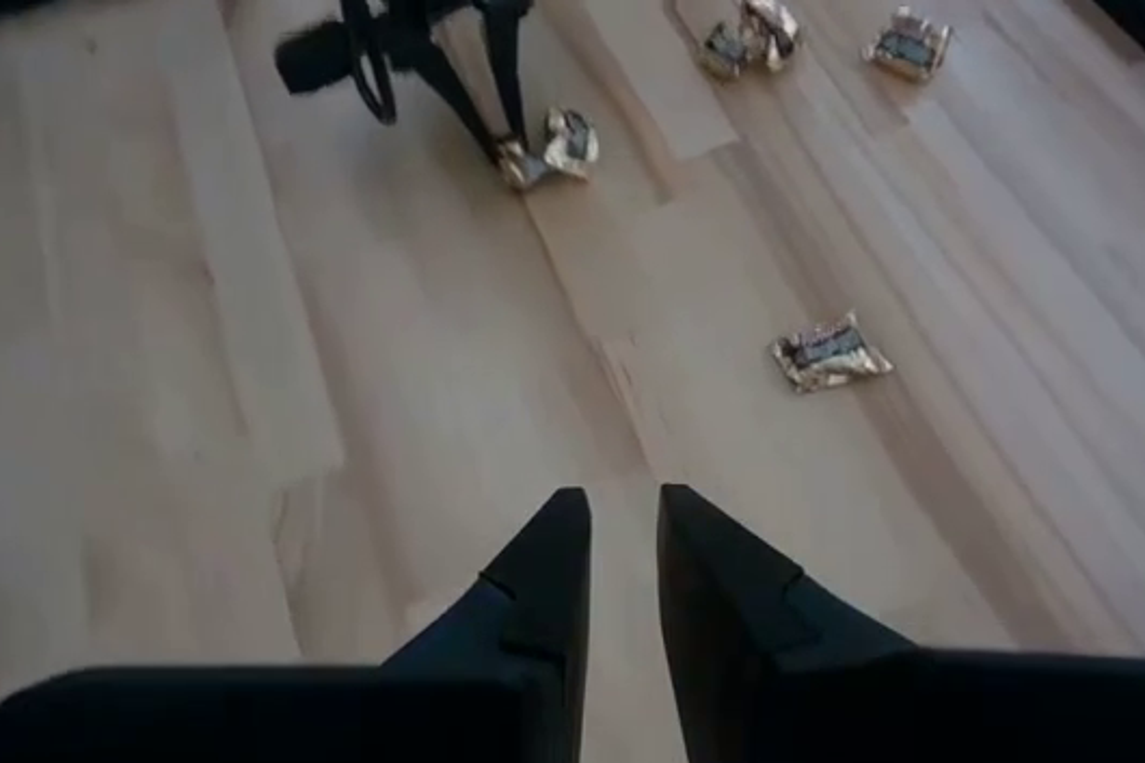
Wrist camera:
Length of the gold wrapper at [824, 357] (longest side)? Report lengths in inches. 1.7 inches
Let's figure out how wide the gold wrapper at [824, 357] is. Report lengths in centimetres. 3.0 centimetres
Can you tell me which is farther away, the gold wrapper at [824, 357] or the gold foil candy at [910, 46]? the gold foil candy
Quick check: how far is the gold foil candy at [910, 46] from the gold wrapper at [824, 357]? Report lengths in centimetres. 21.5 centimetres
